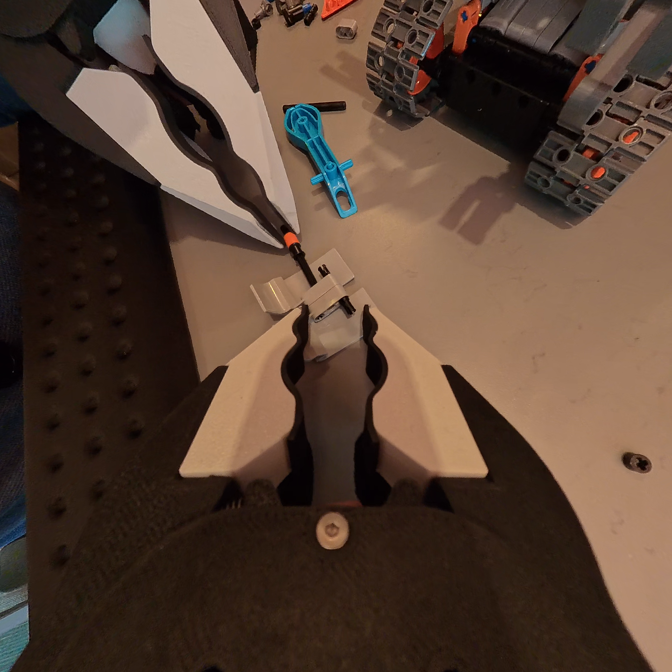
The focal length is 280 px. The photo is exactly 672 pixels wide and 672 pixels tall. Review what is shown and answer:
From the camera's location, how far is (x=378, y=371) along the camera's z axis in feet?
0.336

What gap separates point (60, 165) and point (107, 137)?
14.2 cm

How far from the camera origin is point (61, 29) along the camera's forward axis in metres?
0.102

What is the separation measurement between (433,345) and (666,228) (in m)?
0.130

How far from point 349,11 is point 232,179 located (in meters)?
0.174

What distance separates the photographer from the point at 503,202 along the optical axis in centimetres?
16.2

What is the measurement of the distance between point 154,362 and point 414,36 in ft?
0.737

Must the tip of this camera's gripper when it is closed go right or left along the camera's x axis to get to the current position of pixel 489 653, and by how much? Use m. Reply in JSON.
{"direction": "right", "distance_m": 0.020}

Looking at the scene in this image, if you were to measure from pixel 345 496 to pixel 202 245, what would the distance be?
178 mm

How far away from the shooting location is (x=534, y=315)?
5.61 inches

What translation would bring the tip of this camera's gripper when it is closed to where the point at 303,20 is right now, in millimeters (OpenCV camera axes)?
(-27, -242, 77)

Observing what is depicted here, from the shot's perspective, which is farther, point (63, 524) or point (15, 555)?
point (15, 555)

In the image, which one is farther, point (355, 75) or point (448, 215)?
point (355, 75)

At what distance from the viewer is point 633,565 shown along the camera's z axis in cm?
11.1

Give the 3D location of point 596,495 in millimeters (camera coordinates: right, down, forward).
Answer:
(110, 67, 119)

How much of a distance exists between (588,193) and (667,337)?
0.076 meters

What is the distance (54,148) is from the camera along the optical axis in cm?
21.4

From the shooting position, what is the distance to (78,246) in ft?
0.599

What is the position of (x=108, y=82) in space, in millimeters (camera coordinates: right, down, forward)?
(-90, -101, 112)

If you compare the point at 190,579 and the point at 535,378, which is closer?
the point at 190,579

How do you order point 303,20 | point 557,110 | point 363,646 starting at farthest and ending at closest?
1. point 303,20
2. point 557,110
3. point 363,646

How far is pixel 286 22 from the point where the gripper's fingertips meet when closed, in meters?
0.264

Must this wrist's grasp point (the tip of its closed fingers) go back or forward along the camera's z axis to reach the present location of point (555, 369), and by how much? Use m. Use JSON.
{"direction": "back", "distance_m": 0.018}

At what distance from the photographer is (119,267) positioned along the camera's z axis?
0.172 metres

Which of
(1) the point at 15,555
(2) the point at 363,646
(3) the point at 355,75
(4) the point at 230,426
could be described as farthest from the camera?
(1) the point at 15,555

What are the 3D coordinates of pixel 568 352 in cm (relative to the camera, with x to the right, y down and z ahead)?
(11.1, 0.8, 13.5)

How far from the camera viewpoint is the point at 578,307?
0.459ft
